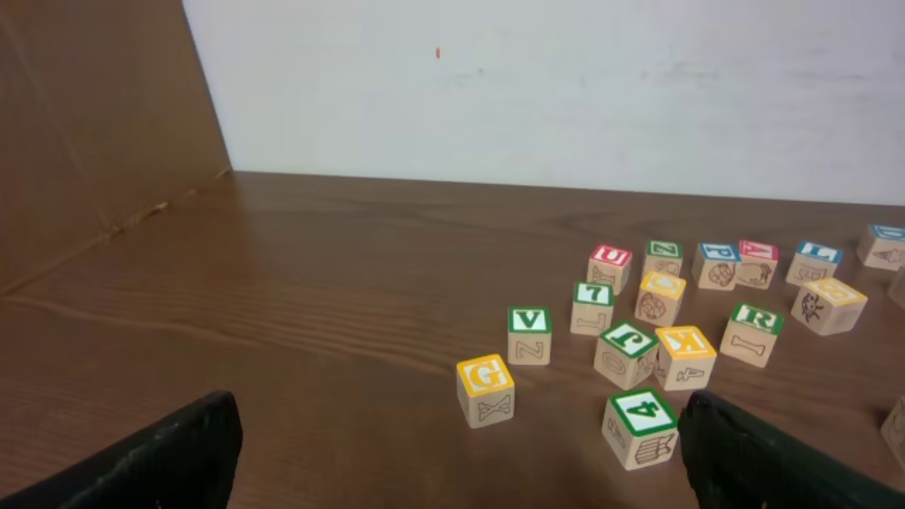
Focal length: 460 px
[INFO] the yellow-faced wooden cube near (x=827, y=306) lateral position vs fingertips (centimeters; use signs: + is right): +27.8
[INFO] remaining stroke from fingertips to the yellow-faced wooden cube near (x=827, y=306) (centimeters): 21.8
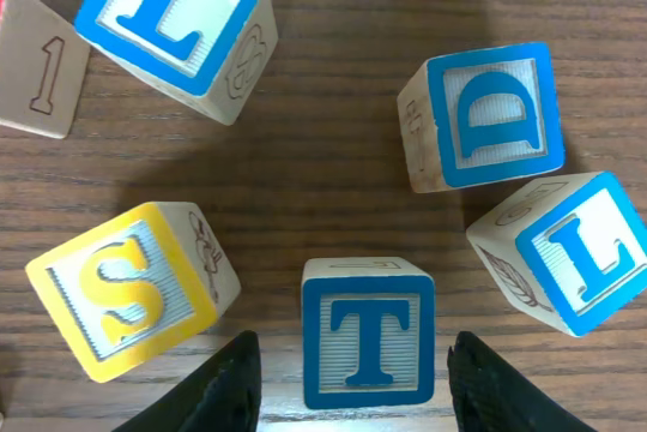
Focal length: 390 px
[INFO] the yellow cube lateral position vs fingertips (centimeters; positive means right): -4.5
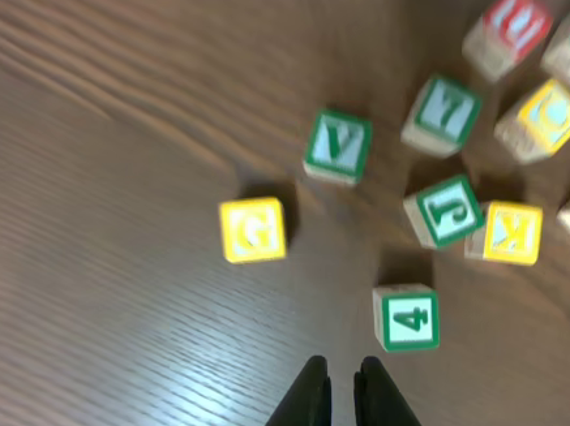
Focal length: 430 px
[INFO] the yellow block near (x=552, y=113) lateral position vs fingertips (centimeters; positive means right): +11.6
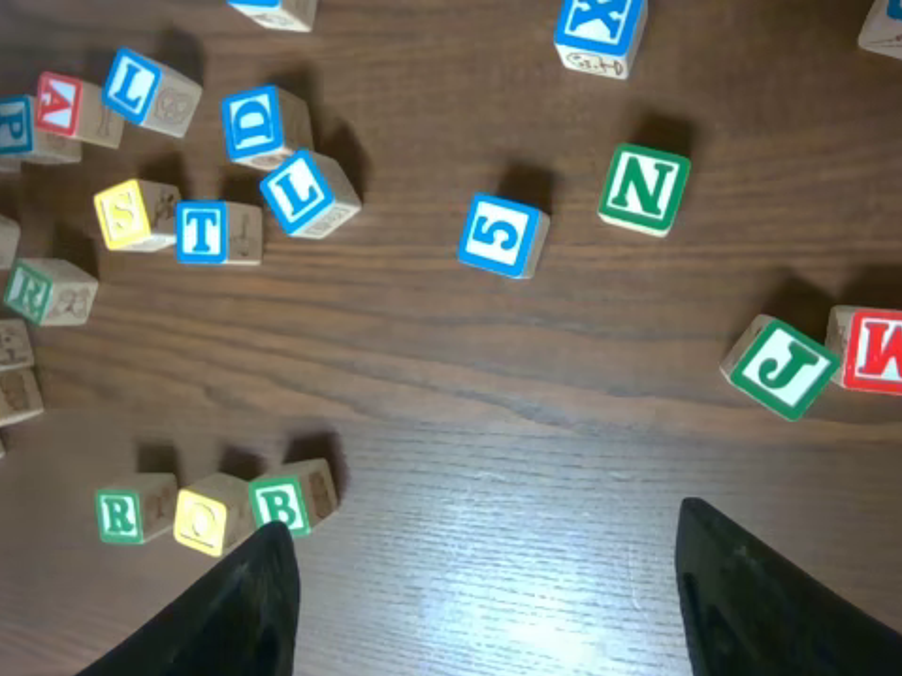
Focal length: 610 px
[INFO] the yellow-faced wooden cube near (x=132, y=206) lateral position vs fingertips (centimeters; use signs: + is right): -17.5
